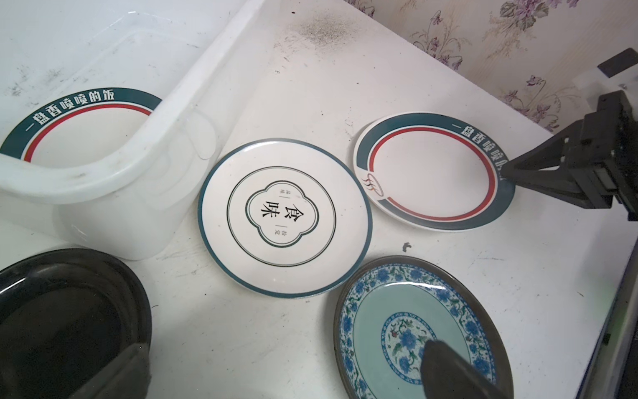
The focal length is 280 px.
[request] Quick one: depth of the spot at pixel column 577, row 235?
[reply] 38.4 cm.
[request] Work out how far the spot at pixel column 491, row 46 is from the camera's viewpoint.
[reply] 57.6 cm.
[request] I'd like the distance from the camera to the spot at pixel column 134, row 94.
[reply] 32.7 cm.
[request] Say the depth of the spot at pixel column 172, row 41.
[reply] 42.9 cm.
